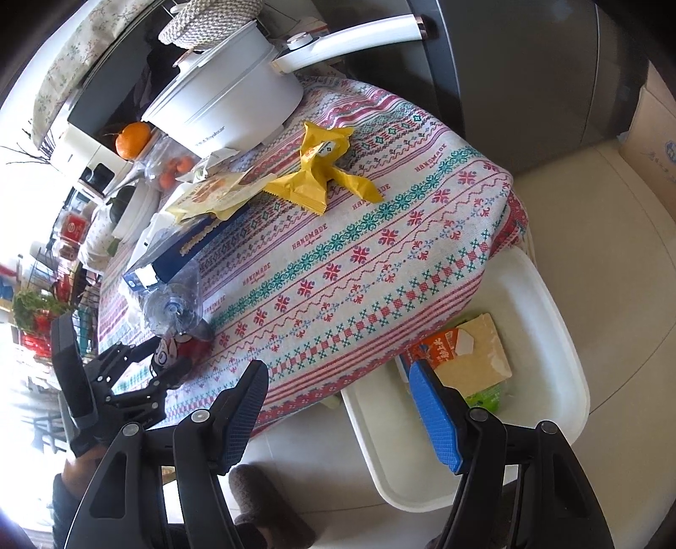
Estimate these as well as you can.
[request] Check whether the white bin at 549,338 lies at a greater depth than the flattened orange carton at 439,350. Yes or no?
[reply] no
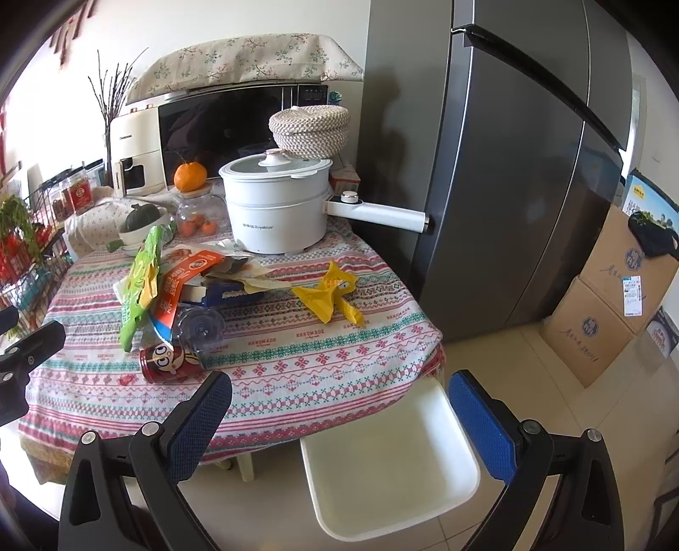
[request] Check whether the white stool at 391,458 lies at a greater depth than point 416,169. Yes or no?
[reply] no
